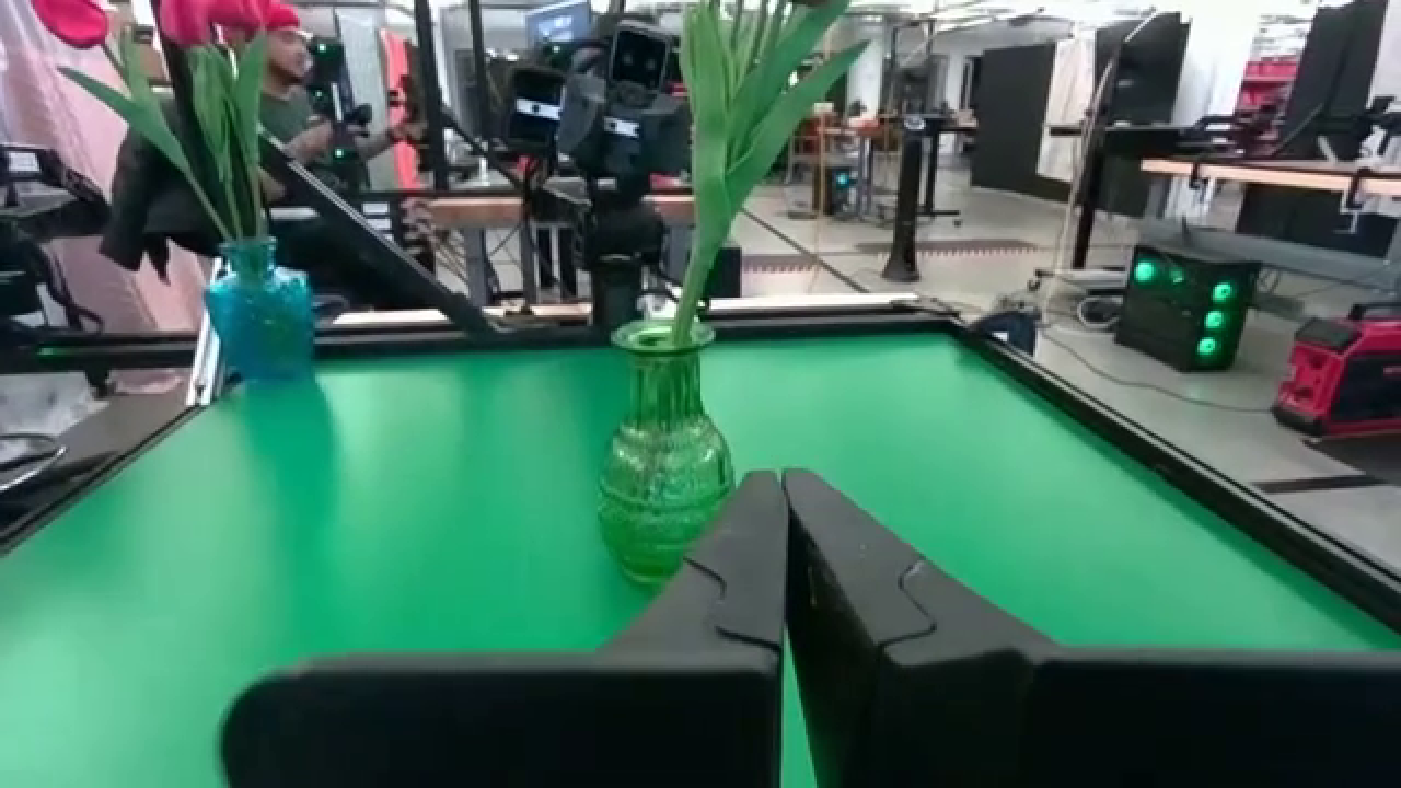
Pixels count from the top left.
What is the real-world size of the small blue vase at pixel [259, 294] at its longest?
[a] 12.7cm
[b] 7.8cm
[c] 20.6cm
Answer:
[a]
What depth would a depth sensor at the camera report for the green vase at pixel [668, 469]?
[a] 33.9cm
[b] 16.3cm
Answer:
[a]
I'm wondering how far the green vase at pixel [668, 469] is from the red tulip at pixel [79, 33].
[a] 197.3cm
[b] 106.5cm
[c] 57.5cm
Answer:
[c]
